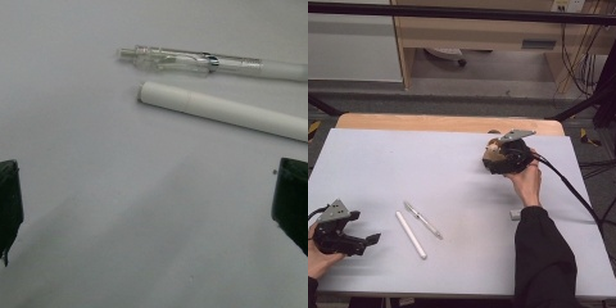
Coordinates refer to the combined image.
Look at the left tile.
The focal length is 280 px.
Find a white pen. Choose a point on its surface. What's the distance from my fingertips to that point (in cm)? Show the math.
Where the fingertips would meet: at (142, 172), depth: about 11.4 cm
White pen: at (262, 120), depth: about 15.6 cm
Ahead = object depth - fingertip depth = 15.6 - 11.4 = 4.2 cm
Right of the fingertips: about 7.1 cm
Down from the fingertips: about -2.7 cm
Straight-line distance = sqrt(ahead^2 + right^2 + down^2) = sqrt(4.2^2 + 7.1^2 + (-2.7)^2) = 8.7 cm
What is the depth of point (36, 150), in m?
0.140
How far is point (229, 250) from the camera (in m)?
0.122
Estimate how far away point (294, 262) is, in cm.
12.2
